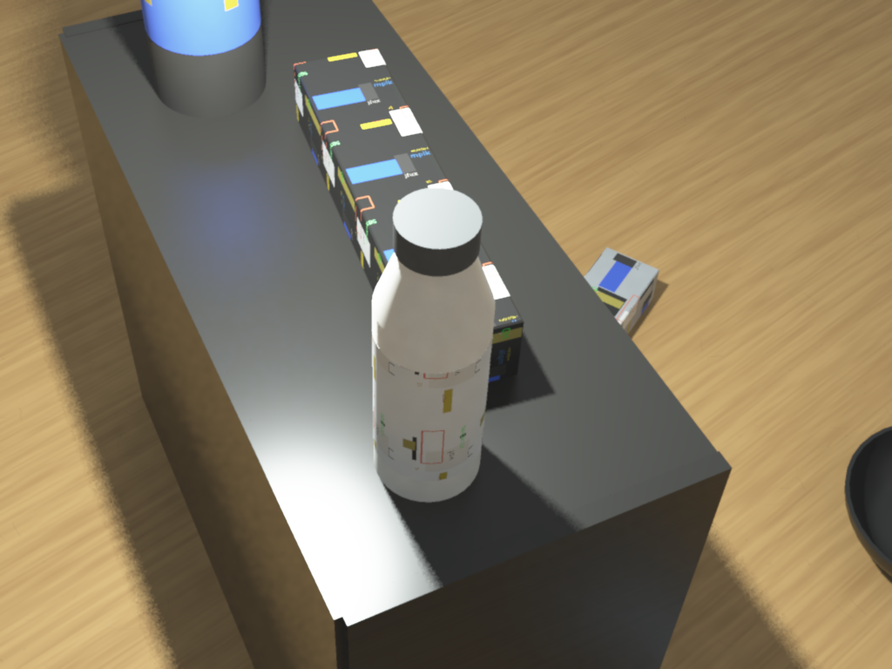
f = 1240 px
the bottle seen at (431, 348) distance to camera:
43.3 cm
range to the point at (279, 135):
65.4 cm
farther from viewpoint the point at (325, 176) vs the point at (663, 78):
the point at (663, 78)
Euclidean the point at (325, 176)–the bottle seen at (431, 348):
21.7 cm
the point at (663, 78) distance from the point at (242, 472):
80.7 cm
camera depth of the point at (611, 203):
111.9 cm
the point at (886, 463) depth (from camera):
91.2 cm
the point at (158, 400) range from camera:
83.5 cm
